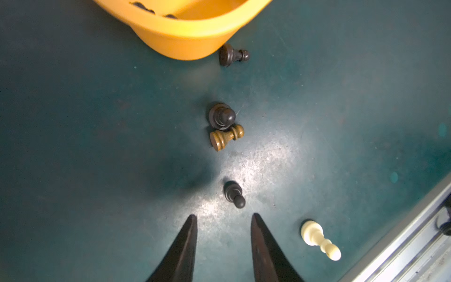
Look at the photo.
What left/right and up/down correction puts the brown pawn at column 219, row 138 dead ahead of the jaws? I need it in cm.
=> Left by 0.3 cm; up by 3.4 cm
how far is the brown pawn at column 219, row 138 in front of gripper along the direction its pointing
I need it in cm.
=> 4.3 cm
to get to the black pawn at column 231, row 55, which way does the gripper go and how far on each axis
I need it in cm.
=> Right by 0.5 cm; up by 8.6 cm; forward by 6.8 cm
